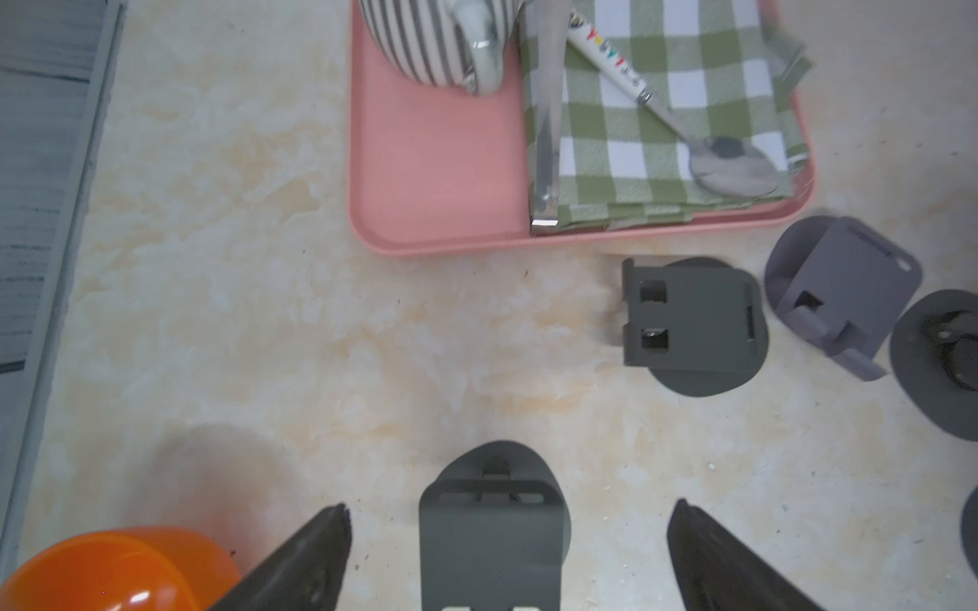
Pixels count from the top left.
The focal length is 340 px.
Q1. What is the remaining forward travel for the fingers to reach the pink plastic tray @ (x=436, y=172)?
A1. 7.6 inches

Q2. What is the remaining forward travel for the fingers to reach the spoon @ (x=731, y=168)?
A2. 6.7 inches

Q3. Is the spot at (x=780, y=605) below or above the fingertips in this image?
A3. below

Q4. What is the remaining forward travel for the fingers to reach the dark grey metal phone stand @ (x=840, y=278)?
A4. 5.1 inches

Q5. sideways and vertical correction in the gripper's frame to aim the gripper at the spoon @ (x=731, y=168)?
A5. 5.7 inches to the right, then 2.9 inches up

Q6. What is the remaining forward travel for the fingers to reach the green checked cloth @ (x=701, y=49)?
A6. 8.8 inches

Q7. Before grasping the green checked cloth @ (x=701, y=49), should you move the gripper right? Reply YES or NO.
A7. YES

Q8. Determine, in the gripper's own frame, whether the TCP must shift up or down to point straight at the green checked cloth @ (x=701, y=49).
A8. up

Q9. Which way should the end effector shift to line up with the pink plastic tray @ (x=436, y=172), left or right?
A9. left

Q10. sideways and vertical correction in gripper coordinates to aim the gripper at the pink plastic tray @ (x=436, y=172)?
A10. 1.7 inches to the left, then 2.7 inches up

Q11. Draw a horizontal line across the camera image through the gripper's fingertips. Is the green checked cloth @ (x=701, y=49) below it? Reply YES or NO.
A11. NO

